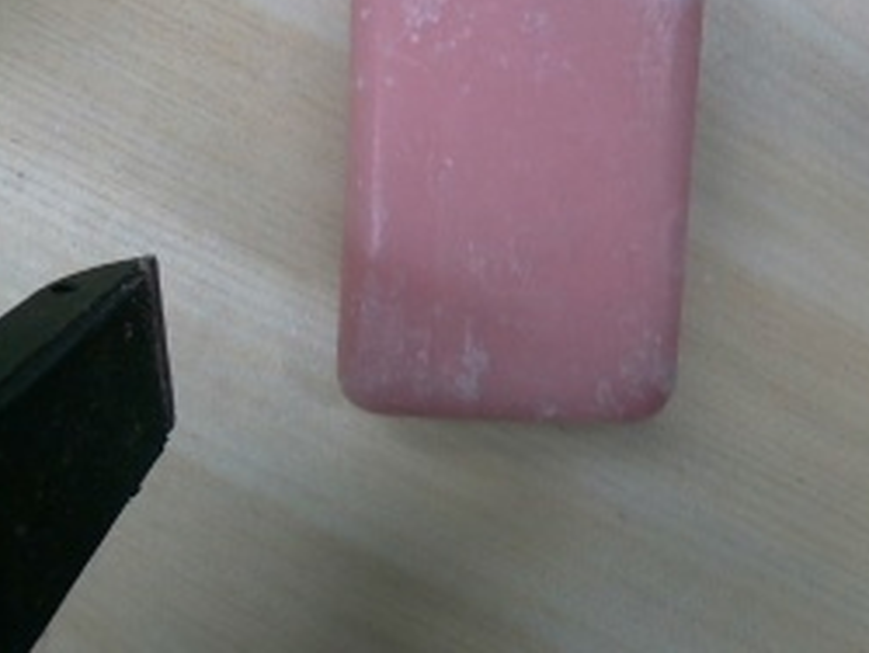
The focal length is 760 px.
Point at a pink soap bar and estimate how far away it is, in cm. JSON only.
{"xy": [526, 15], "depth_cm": 10.9}
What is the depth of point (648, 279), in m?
0.11
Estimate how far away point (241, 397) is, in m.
0.14
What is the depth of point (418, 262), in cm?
11.2
